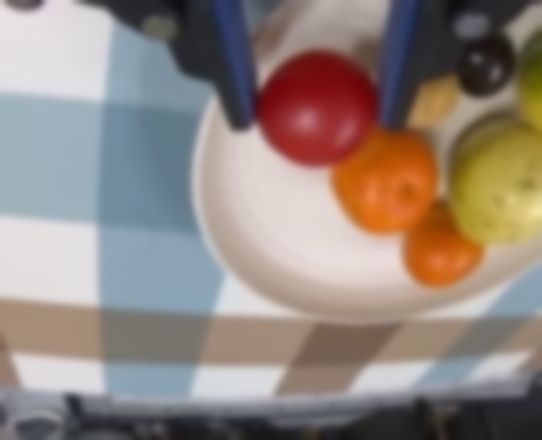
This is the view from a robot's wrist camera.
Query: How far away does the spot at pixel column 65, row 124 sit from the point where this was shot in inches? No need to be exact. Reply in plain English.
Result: Roughly 7 inches from the viewpoint.
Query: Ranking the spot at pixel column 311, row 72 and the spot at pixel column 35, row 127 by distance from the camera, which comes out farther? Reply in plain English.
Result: The spot at pixel column 35, row 127 is further away.
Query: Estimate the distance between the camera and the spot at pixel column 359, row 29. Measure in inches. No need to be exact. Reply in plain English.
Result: Its depth is about 6 inches.
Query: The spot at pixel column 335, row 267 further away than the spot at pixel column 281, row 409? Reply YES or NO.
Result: NO
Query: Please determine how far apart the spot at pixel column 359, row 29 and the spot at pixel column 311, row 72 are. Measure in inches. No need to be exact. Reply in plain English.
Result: It's about 2 inches.
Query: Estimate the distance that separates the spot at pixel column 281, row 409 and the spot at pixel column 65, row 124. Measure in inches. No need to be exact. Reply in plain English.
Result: They're about 65 inches apart.
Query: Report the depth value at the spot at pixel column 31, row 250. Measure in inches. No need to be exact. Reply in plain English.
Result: The depth is 9 inches.
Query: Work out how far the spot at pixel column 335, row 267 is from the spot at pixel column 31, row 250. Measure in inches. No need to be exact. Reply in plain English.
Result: About 6 inches, straight-line.
